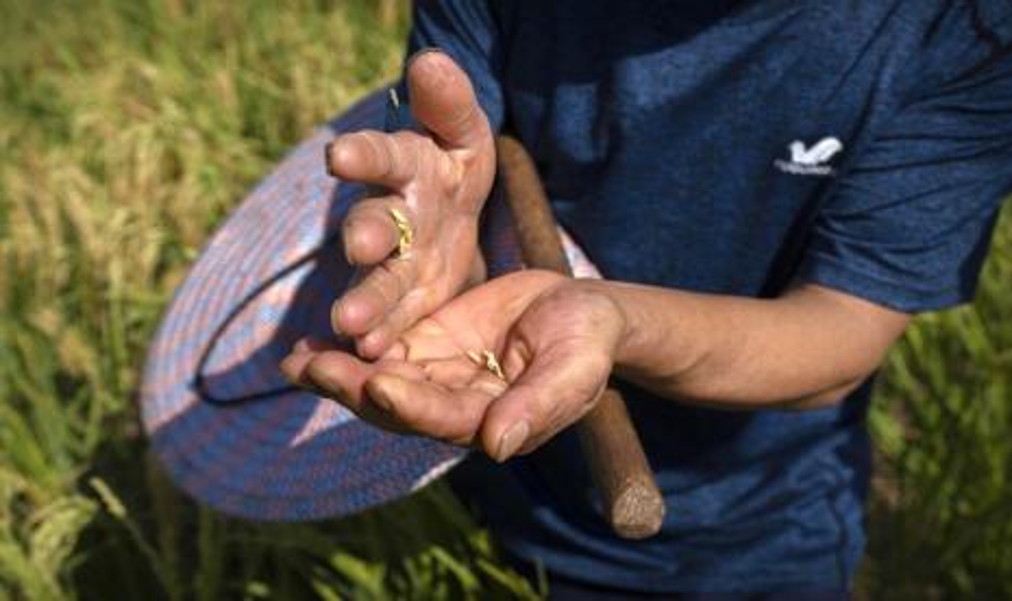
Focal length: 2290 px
**Which is the closer of the two, the wooden stick at (610, 410) or the red and blue checkered hat at (251, 338)? Tell me briefly.**
the wooden stick

